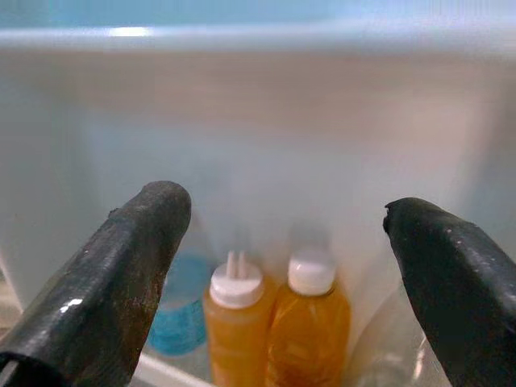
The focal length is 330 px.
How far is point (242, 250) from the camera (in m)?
0.239
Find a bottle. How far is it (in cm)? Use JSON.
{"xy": [309, 334], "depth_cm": 21.1}
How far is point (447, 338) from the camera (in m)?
0.070
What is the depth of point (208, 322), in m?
0.230
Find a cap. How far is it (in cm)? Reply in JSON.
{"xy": [237, 280], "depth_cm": 23.0}
